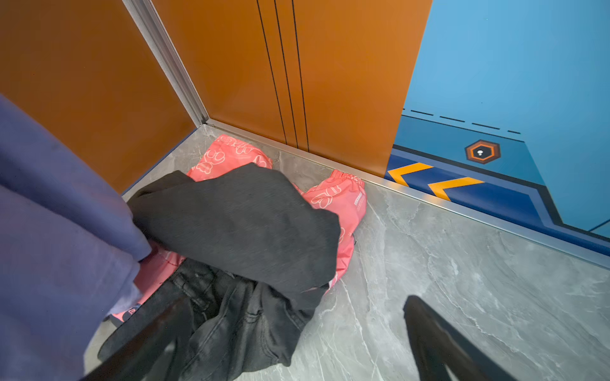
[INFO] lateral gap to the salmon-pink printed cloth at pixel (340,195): 3 inches right.
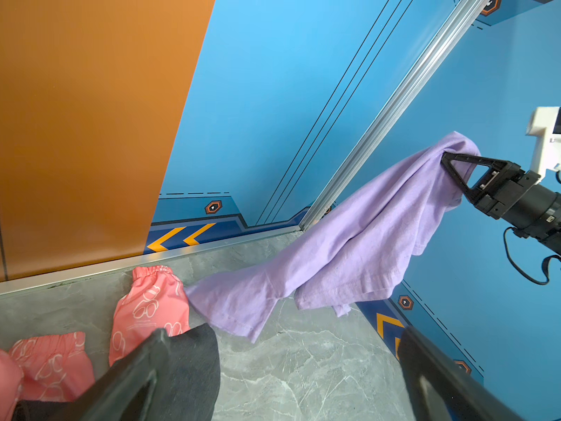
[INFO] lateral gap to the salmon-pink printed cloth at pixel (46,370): 13 inches left.
